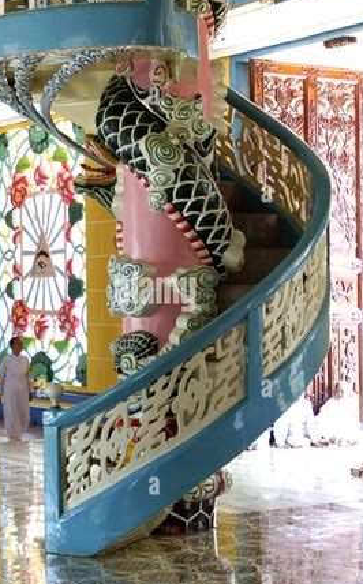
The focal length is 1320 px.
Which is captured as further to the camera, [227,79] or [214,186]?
[227,79]

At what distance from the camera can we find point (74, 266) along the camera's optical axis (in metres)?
15.0

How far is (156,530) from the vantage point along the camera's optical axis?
8.40 meters

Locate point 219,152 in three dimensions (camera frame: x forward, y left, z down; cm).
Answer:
(995, -28, -105)

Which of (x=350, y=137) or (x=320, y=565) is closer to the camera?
(x=320, y=565)

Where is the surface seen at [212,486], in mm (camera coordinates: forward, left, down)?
(8476, -197, 1249)

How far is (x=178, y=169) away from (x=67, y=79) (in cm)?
88

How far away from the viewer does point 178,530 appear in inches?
330

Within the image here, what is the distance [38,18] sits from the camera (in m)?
7.70

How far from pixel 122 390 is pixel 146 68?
2110mm

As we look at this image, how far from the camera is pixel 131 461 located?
24.9ft

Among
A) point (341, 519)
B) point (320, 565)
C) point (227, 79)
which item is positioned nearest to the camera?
point (320, 565)

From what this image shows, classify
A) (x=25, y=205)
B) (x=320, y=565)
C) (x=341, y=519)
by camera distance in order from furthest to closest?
(x=25, y=205)
(x=341, y=519)
(x=320, y=565)

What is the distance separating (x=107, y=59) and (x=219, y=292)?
1746 mm

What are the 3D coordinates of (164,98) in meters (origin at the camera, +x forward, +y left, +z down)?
(8.27, 0.11, -1.20)

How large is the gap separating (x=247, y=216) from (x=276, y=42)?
3.43 meters

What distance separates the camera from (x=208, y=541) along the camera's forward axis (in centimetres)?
812

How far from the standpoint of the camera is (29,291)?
16.0 metres

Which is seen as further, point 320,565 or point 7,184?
point 7,184

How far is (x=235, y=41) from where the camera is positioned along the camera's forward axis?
40.7ft

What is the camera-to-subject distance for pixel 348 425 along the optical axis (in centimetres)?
1290

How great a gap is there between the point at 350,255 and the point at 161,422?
6493 millimetres

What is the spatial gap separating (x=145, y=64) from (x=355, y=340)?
6029 millimetres
